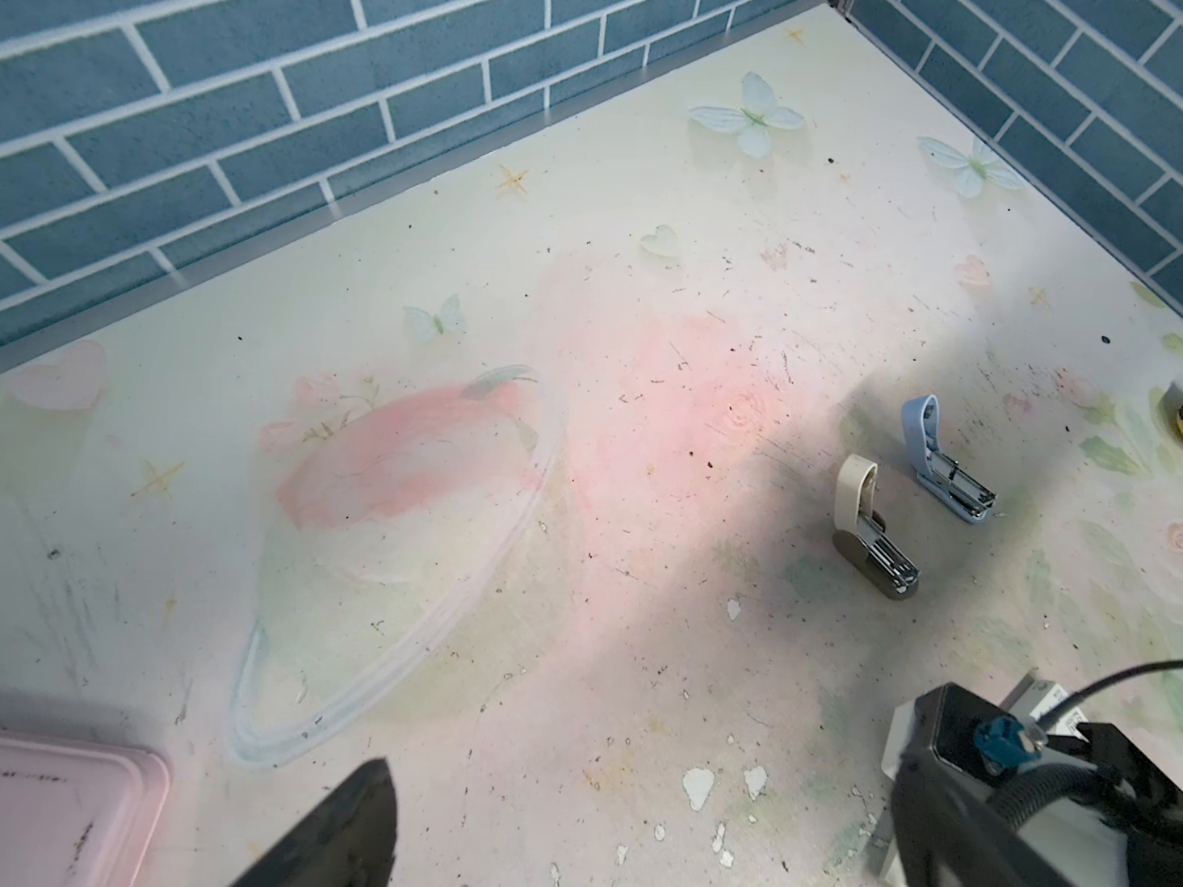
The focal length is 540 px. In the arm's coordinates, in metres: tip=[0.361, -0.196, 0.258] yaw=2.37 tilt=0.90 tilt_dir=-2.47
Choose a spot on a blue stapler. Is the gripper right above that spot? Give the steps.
Blue stapler: at (945, 466)
Going straight down, the gripper lands at: (569, 744)
Error right in the image ≈ 0.268 m
Error up in the image ≈ 0.169 m
Image right, in the arm's axes = (cos(yaw), sin(yaw)) = (cos(2.37), sin(2.37)) = (-0.717, 0.697)
Image up, in the arm's axes = (-sin(yaw), cos(yaw)) = (-0.697, -0.717)
Move = error right · image right + error up · image up = 0.268 · (-0.717, 0.697) + 0.169 · (-0.697, -0.717) = (-0.310, 0.066) m
New position = tip + move = (0.361, -0.196) + (-0.310, 0.066) = (0.051, -0.130) m
Length of the move = √((-0.310)² + 0.066²) = 0.317 m
Lined up (within 0.02 m)? 0.317 ≥ 0.02, so no
